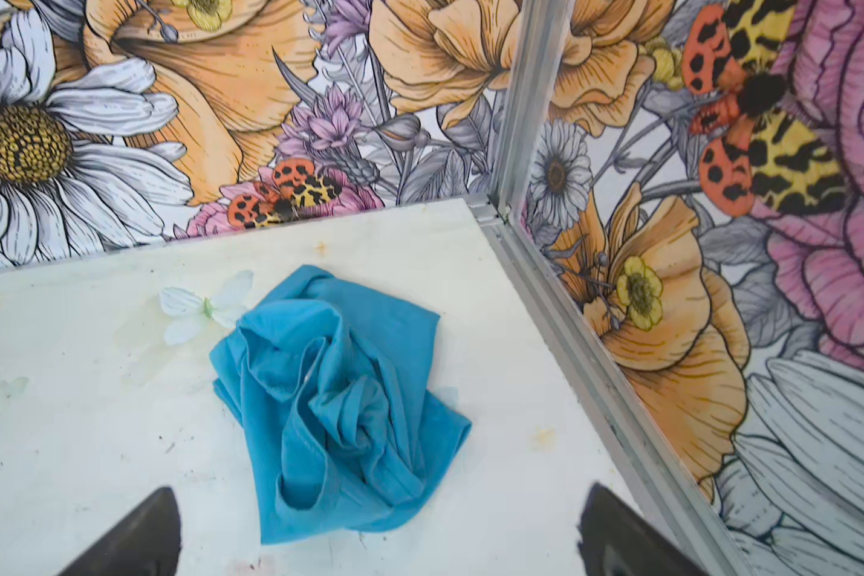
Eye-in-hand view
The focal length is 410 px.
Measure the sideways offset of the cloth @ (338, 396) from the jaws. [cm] Left by 2.5 centimetres.
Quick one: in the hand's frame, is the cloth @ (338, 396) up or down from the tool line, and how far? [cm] Down by 9.9 centimetres.
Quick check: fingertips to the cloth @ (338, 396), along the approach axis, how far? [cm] Approx. 14.5 centimetres.
